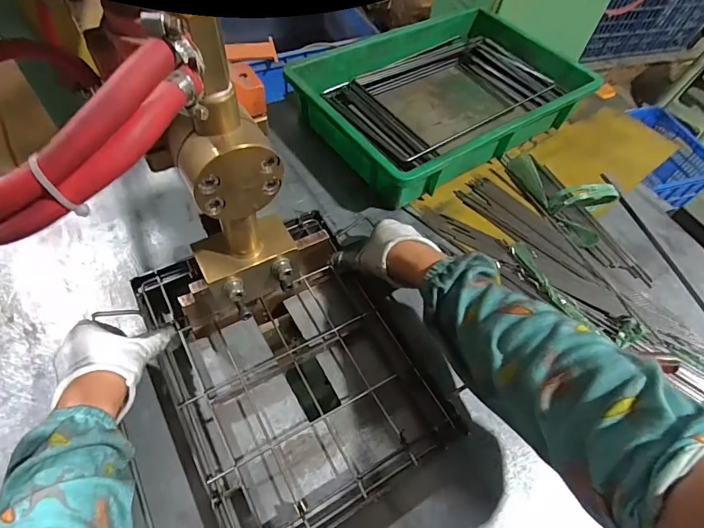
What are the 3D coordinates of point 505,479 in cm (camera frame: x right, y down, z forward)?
(15.2, 21.4, 40.6)

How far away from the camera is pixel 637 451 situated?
0.237 meters

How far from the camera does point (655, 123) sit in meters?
1.747

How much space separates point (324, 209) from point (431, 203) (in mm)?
153

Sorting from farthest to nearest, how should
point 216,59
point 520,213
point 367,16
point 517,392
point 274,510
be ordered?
point 367,16 → point 520,213 → point 274,510 → point 517,392 → point 216,59

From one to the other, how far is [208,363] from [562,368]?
343 millimetres

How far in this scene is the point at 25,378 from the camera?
426 mm

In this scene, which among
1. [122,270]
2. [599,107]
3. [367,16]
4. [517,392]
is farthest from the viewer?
[367,16]

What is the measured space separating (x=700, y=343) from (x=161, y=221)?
0.689 m

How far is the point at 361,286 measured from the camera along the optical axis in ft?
1.643

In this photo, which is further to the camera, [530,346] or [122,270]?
[122,270]

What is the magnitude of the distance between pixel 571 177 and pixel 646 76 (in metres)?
2.050

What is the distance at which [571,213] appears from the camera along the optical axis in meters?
0.595

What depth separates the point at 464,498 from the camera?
39.1 cm

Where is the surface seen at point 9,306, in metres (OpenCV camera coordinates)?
(-0.384, 0.048, 0.468)

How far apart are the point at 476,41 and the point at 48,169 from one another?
2.578 feet

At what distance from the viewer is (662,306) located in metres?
0.527

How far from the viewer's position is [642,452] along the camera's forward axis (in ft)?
0.770

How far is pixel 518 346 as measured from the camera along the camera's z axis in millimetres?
316

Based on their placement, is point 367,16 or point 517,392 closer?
point 517,392

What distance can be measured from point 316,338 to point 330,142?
0.997 feet

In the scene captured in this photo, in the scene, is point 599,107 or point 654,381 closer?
point 654,381

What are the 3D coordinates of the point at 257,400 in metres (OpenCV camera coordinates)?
(-0.098, 0.142, 0.429)
